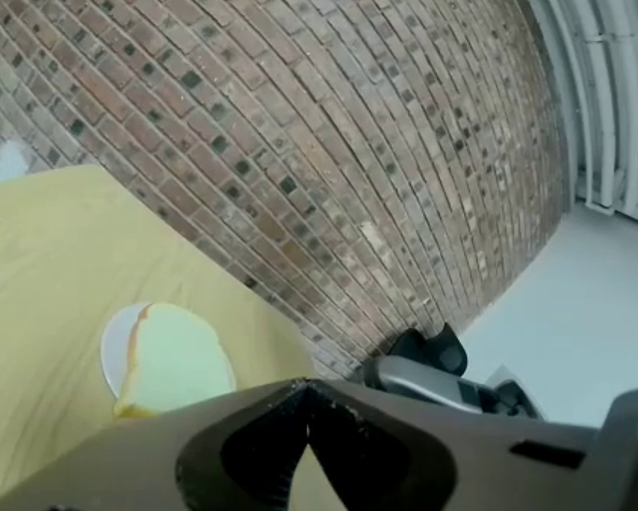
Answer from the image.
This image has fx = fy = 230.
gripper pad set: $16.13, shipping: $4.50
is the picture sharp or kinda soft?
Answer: it's a bit soft and low-res, though the main shapes are still easy to make out.
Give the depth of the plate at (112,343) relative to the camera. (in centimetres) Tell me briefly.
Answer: Maybe 15.8 cm.
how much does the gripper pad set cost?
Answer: $16.13
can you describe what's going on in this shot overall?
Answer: a dark gripper at the bottom of the frame is near a light wood-look table with a slice of bread on a pale plate. behind it there's a tilted brick wall, with a pale floor and some white pipes over on the right.
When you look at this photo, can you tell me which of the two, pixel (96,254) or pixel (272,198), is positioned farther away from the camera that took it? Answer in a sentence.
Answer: It's pixel (272,198).
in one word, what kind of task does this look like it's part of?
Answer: manipulation
